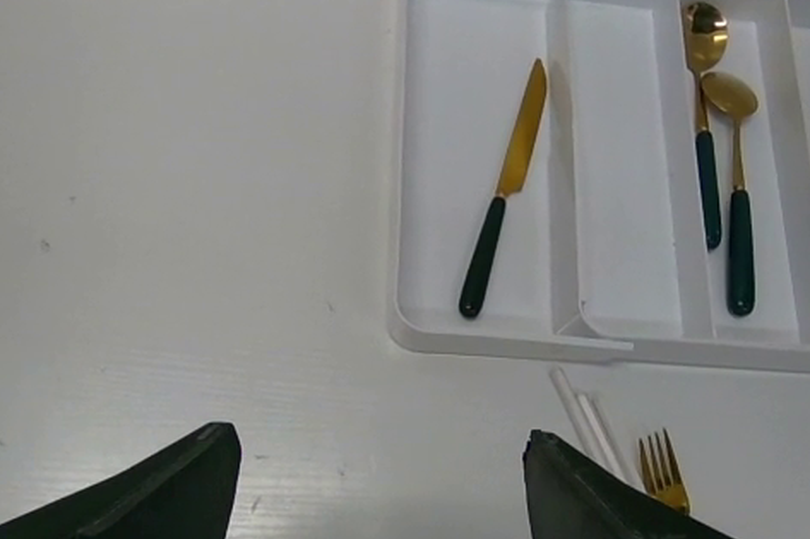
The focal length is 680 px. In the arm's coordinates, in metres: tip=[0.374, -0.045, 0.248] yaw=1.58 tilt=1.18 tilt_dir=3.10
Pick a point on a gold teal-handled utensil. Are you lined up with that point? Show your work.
Gold teal-handled utensil: at (730, 94)
Spot straight below the gripper: (339, 517)
Error right in the image ≈ 0.256 m
Error up in the image ≈ 0.285 m
Image right, in the arm's axes = (cos(yaw), sin(yaw)) = (cos(1.58), sin(1.58)) = (-0.009, 1.000)
Image up, in the arm's axes = (-sin(yaw), cos(yaw)) = (-1.000, -0.009)
Move = error right × image right + error up × image up = 0.256 × (-0.009, 1.000) + 0.285 × (-1.000, -0.009) = (-0.287, 0.253) m
Target = tip + move = (0.374, -0.045) + (-0.287, 0.253) = (0.087, 0.208) m
Distance to move = √((-0.287)² + 0.253²) = 0.383 m
Lined up (within 0.02 m)? 0.383 ≥ 0.02, so no
